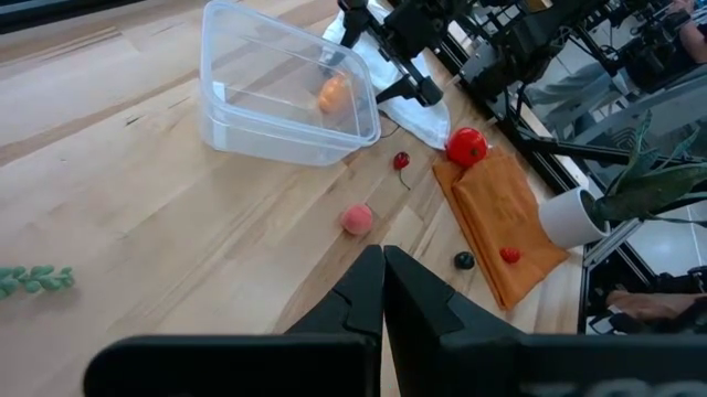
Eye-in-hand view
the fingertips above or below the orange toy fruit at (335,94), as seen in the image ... below
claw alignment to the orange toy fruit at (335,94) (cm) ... 4 left, 3 up
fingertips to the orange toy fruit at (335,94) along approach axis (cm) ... 34
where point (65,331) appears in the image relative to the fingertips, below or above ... below
